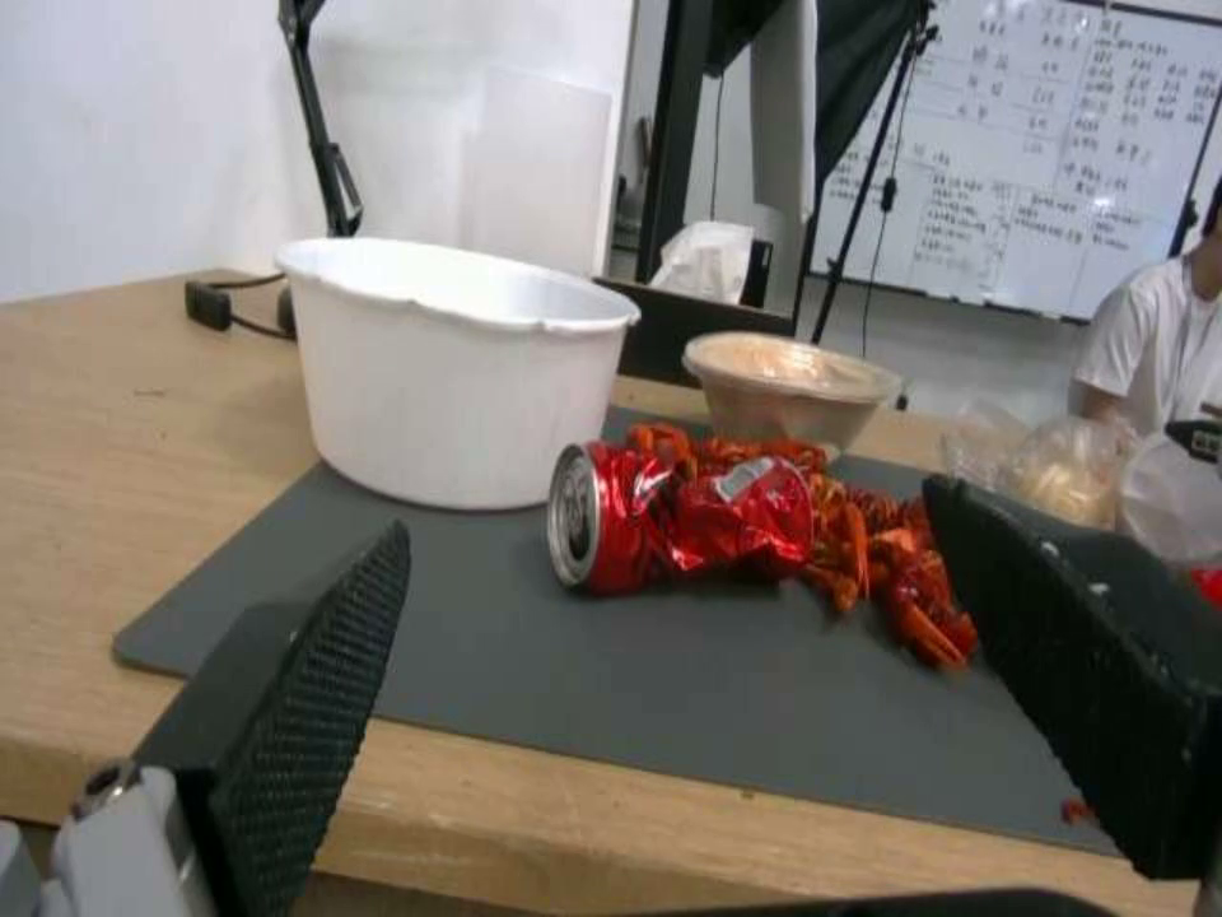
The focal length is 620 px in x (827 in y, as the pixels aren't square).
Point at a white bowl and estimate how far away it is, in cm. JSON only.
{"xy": [456, 367], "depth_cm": 31.0}
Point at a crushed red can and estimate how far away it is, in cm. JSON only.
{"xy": [630, 524], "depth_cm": 28.2}
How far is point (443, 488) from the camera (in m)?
0.34
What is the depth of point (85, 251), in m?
0.78
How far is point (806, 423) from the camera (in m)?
0.45
